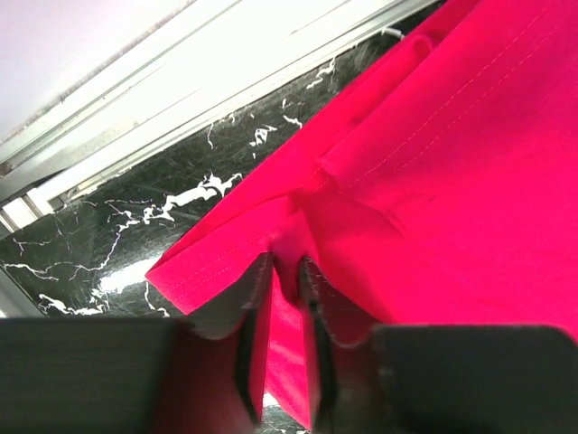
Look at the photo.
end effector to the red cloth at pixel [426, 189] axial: 2.0 cm
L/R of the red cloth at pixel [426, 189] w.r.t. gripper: right
